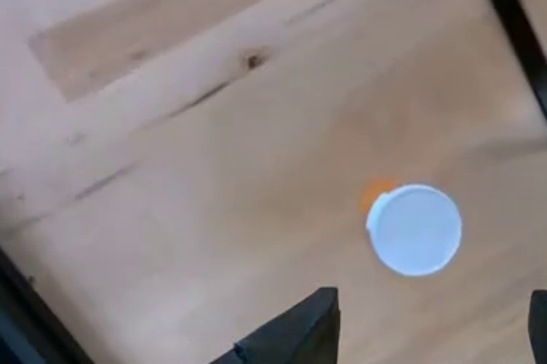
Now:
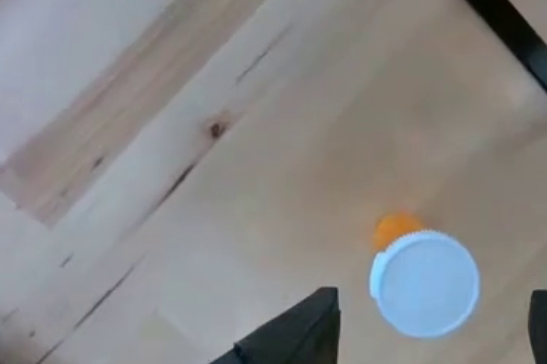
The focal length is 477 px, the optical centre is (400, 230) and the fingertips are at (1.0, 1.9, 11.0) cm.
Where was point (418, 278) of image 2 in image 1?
[411, 225]
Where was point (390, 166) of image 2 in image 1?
[395, 143]
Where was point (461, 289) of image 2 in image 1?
[445, 239]
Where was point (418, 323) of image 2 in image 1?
[404, 261]
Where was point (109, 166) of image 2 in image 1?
[145, 63]
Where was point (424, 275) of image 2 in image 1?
[417, 223]
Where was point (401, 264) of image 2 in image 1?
[397, 206]
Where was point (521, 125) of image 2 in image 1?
[515, 138]
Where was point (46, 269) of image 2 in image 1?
[54, 141]
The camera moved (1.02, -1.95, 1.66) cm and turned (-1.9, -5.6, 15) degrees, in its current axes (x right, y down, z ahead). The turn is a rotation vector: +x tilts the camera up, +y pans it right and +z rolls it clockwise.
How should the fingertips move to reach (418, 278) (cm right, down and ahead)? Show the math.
In image 1: (411, 225)
Lens distortion: small
Without the rotation = (411, 225) rotated by (1.9, 5.6, -15) degrees = (454, 200)
Disparity in y = 200 - 278 = -78 px
Pixels from centre = 200 - 230 = -30 px
Depth = (focal length * move down - pixels from centre * move ahead) / disparity = (477 * (-1.95) - (-30) * 1.66) / (-78) = (-930.15 - (-49.8)) / (-78) = -880.35 / (-78) = 11.3 cm
Right of the camera = (x - centre x) * depth / focal length = (418 - 400) * 11.3 / 477 = 0.4 cm
Down from the camera = (y - centre y) * depth / focal length = (278 - 230) * 11.3 / 477 = 1.1 cm
Offset = (right, down, depth) - fingertips = (0.4, 1.1, 11.3) - (1.0, 1.9, 11.0) = (-0.6, -0.8, 0.3) cm
Between the fingers? maybe
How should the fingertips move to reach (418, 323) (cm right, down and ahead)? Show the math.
In image 1: (404, 261)
Lens distortion: small
Without the rotation = (404, 261) rotated by (1.9, 5.6, -15) degrees = (456, 237)
Disparity in y = 237 - 323 = -86 px
Pixels from centre = 237 - 230 = 7 px
Depth = (focal length * move down - pixels from centre * move ahead) / disparity = (477 * (-1.95) - 7 * 1.66) / (-86) = (-930.15 - 11.62) / (-86) = -941.77 / (-86) = 11.0 cm
Right of the camera = (x - centre x) * depth / focal length = (418 - 400) * 11.0 / 477 = 0.4 cm
Down from the camera = (y - centre y) * depth / focal length = (323 - 230) * 11.0 / 477 = 2.1 cm
Offset = (right, down, depth) - fingertips = (0.4, 2.1, 11.0) - (1.0, 1.9, 11.0) = (-0.6, 0.2, 0.0) cm
Between the fingers? yes
